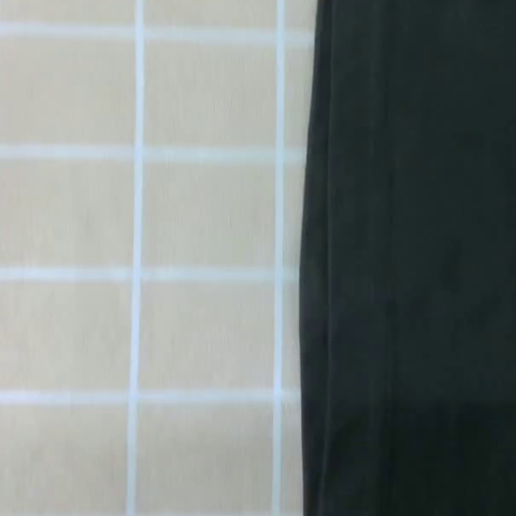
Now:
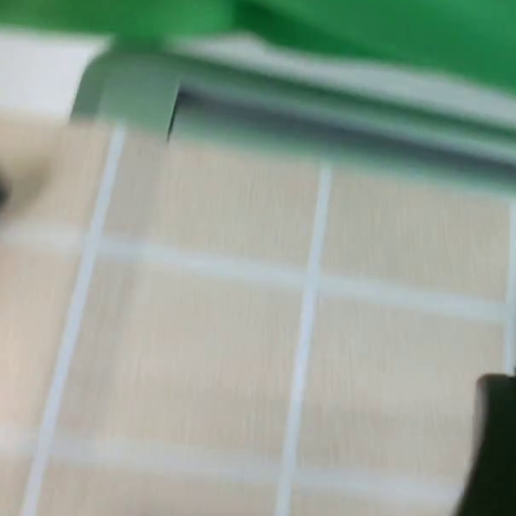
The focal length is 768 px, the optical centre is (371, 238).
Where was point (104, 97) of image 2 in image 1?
out of view
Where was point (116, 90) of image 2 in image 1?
out of view
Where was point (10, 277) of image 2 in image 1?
out of view
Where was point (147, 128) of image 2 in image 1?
out of view
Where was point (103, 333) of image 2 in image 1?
out of view
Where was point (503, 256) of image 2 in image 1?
out of view
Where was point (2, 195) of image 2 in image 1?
out of view
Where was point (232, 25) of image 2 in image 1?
out of view
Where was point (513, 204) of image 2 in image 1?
out of view
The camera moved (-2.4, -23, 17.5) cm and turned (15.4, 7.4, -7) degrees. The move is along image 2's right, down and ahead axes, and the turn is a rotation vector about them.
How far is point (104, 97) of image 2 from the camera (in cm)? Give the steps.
In image 1: out of view, so can't triangulate
Depth ~ 17.2 cm
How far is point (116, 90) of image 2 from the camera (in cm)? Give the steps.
In image 1: out of view, so can't triangulate
Depth ~ 17.3 cm
